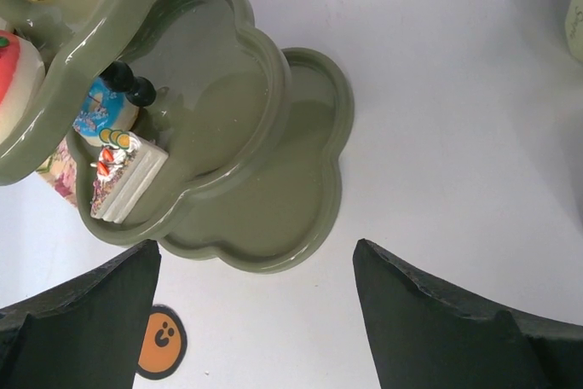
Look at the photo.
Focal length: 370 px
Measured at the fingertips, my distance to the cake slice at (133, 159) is 6.5in.
